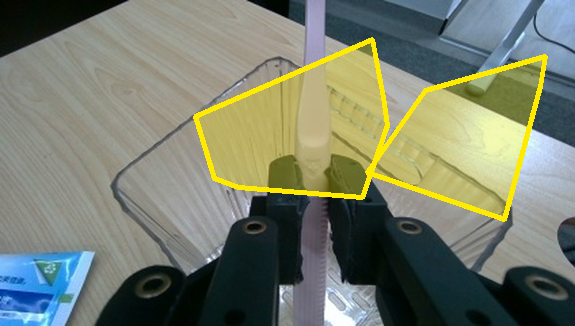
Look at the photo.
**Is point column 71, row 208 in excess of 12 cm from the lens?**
Yes.

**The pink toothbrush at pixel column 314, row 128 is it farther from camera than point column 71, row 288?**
No.

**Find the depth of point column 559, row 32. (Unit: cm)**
129.1 cm.

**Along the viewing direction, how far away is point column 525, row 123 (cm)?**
102.0 cm.

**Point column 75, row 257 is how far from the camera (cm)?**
19.0 cm.

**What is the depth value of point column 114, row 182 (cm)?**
10.9 cm.

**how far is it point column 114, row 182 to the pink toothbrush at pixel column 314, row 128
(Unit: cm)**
7.6 cm.

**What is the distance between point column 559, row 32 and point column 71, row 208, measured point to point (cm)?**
183.4 cm.

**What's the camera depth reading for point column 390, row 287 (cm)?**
7.1 cm.

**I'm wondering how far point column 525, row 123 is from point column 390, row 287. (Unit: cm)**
125.8 cm.

